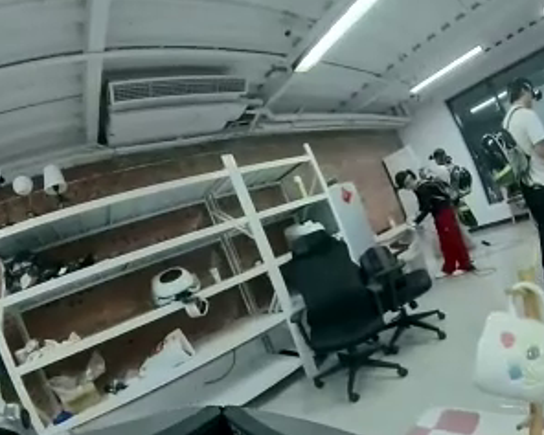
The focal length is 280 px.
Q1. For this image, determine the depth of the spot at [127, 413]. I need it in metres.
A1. Approximately 1.620 m.

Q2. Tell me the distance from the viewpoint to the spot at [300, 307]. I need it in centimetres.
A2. Approximately 219.1 cm.

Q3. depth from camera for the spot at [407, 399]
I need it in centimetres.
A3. Approximately 135.8 cm.

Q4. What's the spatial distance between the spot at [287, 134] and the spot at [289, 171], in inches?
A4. Approximately 36.6 in.

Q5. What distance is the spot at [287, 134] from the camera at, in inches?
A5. Approximately 149.1 in.

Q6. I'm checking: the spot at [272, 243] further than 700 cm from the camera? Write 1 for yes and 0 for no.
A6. 0

